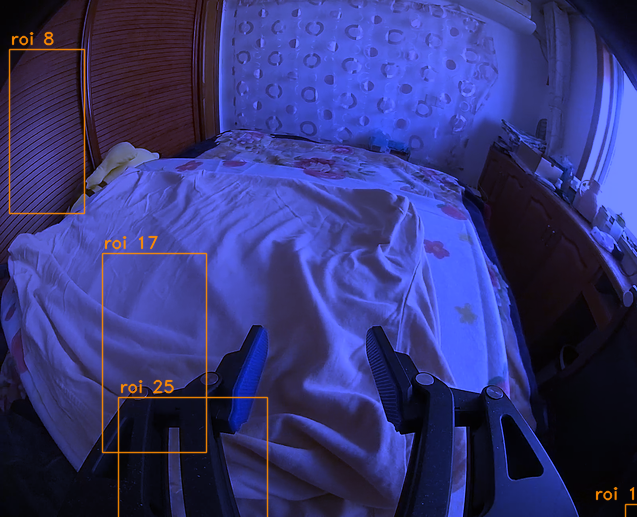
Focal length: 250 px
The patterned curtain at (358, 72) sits 1.413 m from the camera.
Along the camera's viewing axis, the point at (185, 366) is 0.132 m out.
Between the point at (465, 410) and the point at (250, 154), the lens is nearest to the point at (465, 410).
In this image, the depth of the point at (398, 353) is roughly 0.090 m.
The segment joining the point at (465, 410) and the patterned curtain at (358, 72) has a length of 2.097 m.
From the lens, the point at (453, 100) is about 1.328 m away.
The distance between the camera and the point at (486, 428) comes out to 0.049 m.
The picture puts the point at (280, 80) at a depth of 1.564 m.
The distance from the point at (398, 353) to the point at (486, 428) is 0.048 m.
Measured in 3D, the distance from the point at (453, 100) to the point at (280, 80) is 1.399 m.
